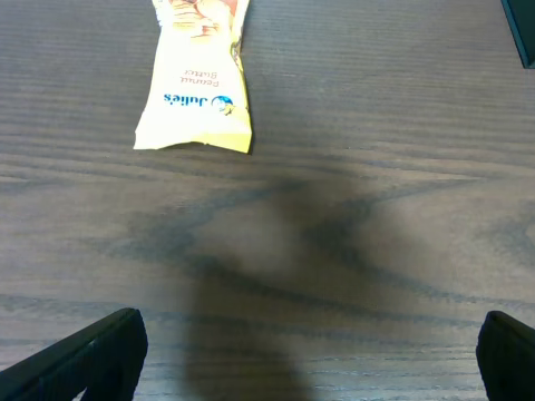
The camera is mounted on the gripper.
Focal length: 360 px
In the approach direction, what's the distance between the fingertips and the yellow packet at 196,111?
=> Approx. 13.7 centimeters.
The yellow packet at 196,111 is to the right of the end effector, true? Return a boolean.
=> false
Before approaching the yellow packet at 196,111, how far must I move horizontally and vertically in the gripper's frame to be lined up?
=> 6.4 centimeters left, 2.7 centimeters up.
